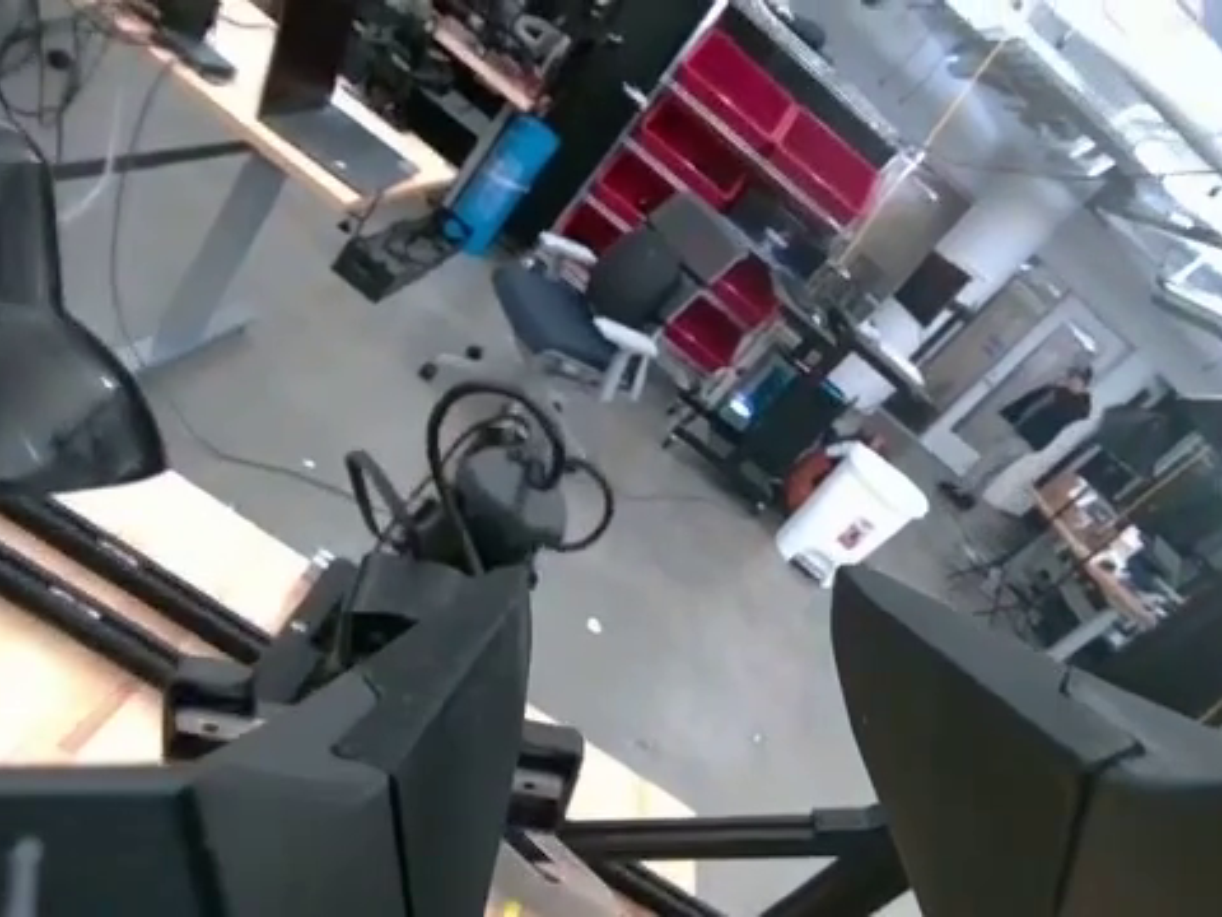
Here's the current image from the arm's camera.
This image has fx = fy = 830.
From the viewpoint of this photo, the white bin at x=864, y=505 is 3.75 m away.
The estimated width of the white bin at x=864, y=505 is 0.39 m.
The longest side of the white bin at x=864, y=505 is approximately 0.63 m.
